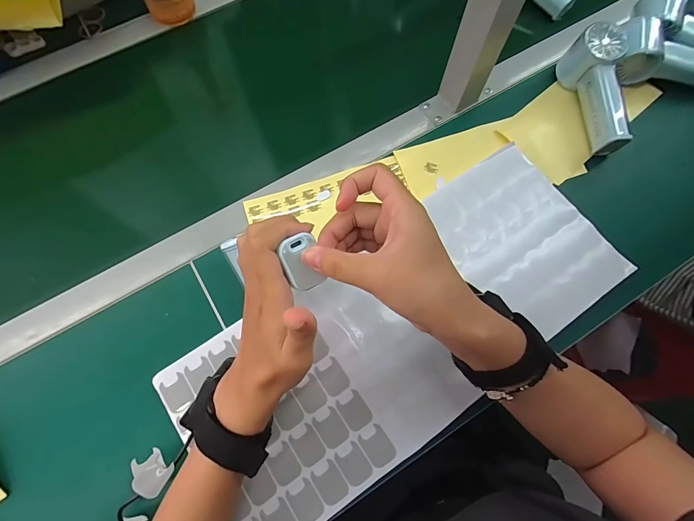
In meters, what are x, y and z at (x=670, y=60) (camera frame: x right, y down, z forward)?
(0.484, -0.299, 0.521)

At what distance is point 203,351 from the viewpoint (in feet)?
1.153

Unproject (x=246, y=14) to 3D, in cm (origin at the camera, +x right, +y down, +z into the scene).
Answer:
(-24.2, -59.3, 84.0)

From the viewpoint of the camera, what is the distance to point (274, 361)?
242 millimetres

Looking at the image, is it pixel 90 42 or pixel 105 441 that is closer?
pixel 105 441

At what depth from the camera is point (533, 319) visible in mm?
362

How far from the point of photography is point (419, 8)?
0.694 m

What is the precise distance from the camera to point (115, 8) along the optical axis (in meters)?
0.511

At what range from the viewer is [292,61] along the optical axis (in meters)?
0.862

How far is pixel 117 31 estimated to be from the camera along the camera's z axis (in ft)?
1.672

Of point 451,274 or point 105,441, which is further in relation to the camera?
point 105,441

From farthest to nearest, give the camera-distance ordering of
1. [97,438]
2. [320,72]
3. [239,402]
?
[320,72] > [97,438] > [239,402]

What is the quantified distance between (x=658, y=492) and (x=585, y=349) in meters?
0.975

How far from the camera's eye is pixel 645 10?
0.448 m

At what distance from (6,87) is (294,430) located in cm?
61.3

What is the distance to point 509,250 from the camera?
0.383m

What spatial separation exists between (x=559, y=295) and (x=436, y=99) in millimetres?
283

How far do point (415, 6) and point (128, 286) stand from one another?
72.5 cm

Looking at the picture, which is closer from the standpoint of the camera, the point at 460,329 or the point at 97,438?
the point at 460,329

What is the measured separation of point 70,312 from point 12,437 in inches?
4.94

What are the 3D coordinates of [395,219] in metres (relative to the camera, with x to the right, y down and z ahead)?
(0.031, -0.026, 0.224)

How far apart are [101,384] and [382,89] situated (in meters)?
0.763

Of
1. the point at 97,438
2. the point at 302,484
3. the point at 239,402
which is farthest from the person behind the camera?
the point at 97,438
